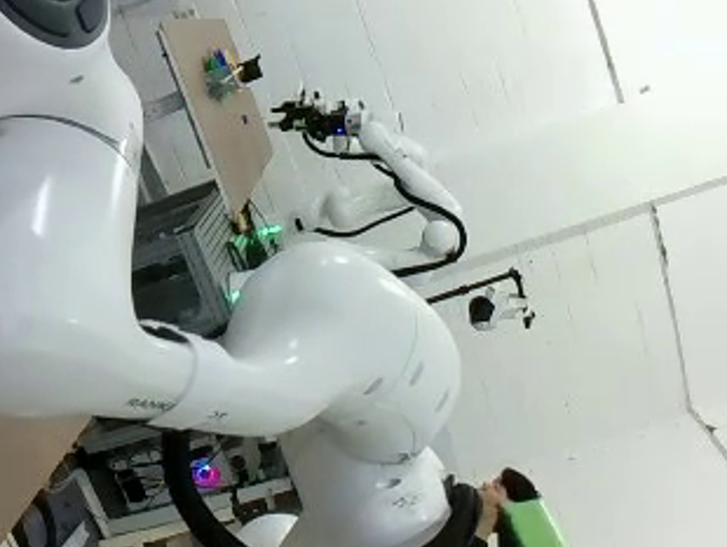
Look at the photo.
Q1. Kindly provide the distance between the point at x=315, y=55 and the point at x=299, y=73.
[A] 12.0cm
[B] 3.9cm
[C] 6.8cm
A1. A

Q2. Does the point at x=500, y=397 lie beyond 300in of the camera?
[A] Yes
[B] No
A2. B

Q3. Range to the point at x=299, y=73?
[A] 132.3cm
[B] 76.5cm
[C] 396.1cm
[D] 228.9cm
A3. C

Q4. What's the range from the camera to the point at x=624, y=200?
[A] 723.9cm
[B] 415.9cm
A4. B

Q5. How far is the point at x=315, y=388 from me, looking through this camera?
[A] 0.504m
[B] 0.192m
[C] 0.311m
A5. A

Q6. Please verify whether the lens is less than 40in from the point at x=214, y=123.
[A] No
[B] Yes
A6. A

